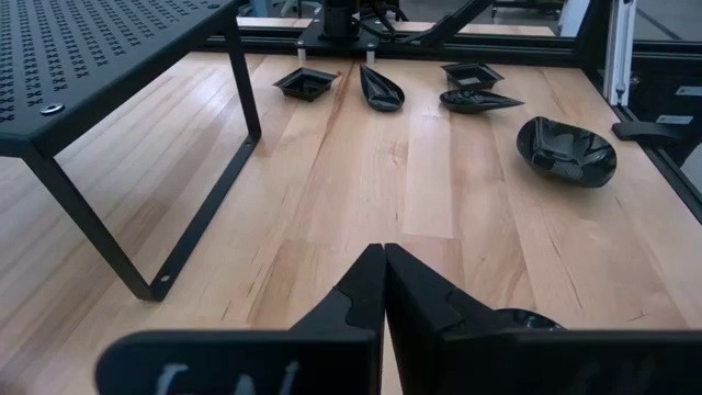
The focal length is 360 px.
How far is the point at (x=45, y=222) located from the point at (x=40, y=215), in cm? 1.3
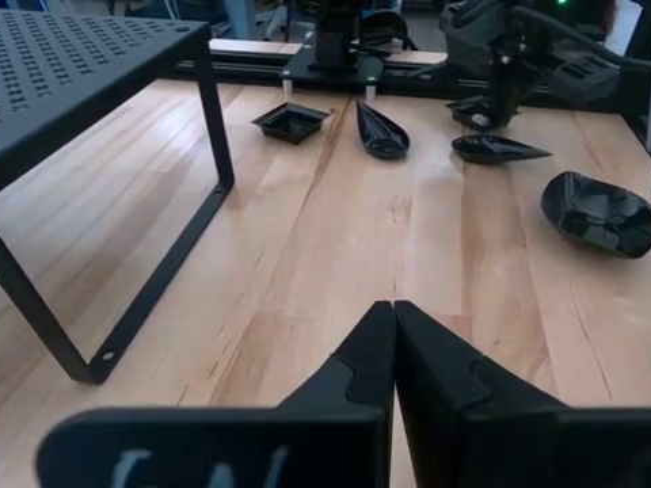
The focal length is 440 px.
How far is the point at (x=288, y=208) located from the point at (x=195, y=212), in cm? 7.7
